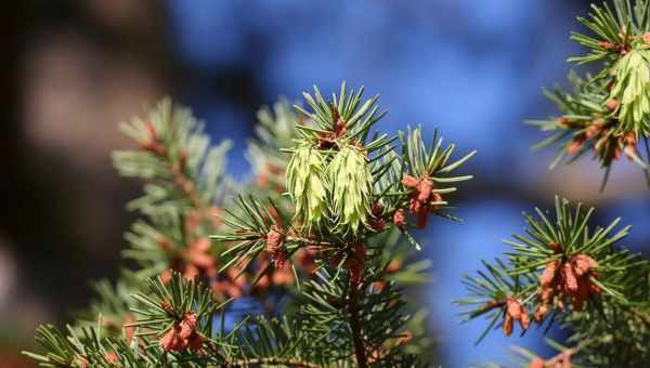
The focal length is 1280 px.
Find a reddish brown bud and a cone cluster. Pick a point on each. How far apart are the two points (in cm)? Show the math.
Reddish brown bud: pixel (181, 334), depth ≈ 60.4 cm
Cone cluster: pixel (567, 284), depth ≈ 60.8 cm
Offset across the image ≈ 18.4 cm
Depth offset = 60.8 - 60.4 = 0.4 cm
Total distance = √(offset across the image² + depth offset²) = √(18.4² + 0.4²) = 18.4 cm
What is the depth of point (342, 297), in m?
0.636
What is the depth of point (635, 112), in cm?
59.8
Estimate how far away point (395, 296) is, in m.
0.658
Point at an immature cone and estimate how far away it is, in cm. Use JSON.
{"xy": [350, 188], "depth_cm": 57.3}
